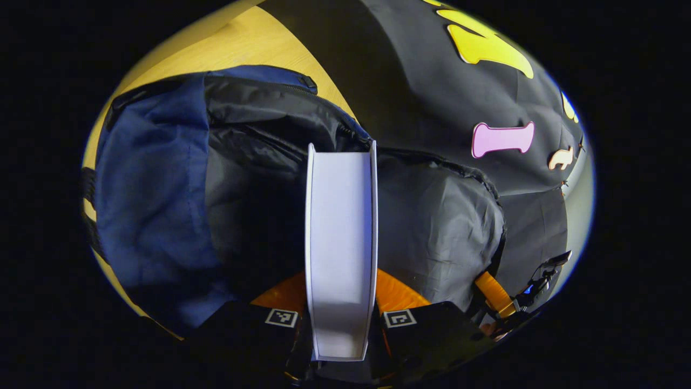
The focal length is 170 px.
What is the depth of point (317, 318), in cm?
7.9
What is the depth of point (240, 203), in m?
0.121
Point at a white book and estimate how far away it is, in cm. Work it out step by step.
Pixel: (340, 243)
Edge pixels: (305, 252), (377, 252)
Size in the image = 377 - 305 = 72 px
Actual size ≈ 3.9 cm
Depth = focal length · actual size / size in the image = 170 · 3.9 / 72 = 9.2 cm
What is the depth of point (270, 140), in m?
0.133
